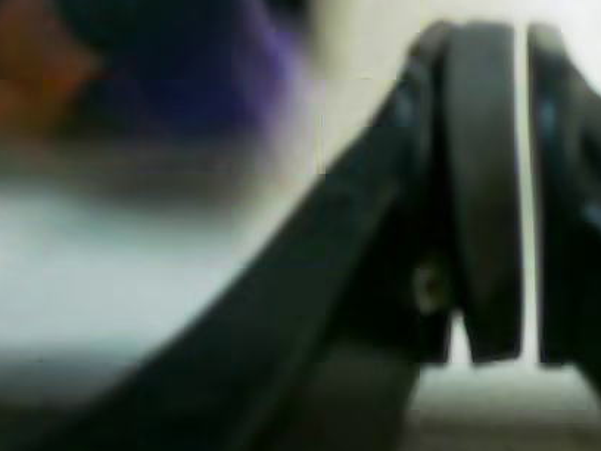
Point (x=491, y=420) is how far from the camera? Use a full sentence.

Point (x=491, y=420) is at a depth of 18.1 centimeters.

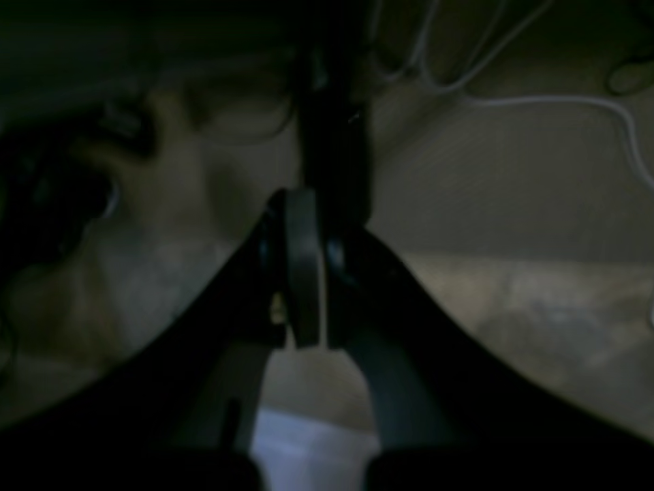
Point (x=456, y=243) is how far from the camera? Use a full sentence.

Point (x=456, y=243) is at a depth of 71.3 centimeters.

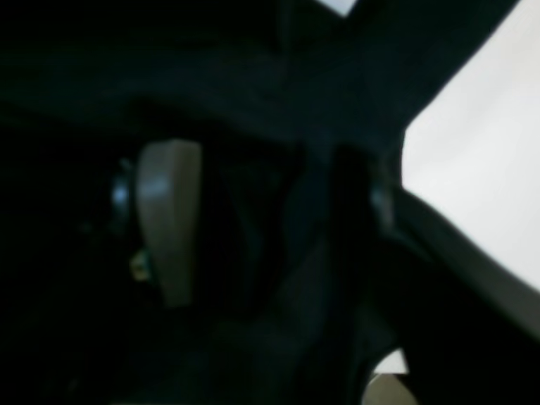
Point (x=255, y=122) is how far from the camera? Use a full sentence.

Point (x=255, y=122) is at a depth of 11.7 centimeters.

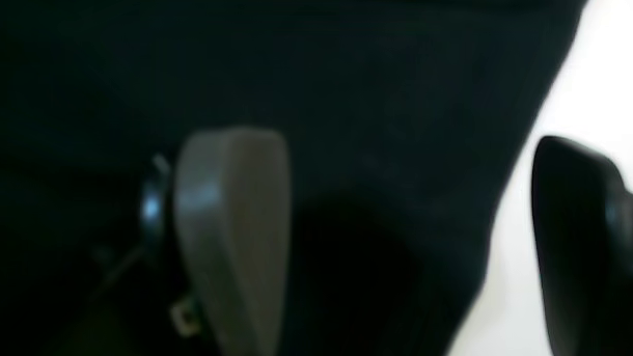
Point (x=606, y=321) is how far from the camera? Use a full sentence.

Point (x=606, y=321) is at a depth of 7.6 centimeters.

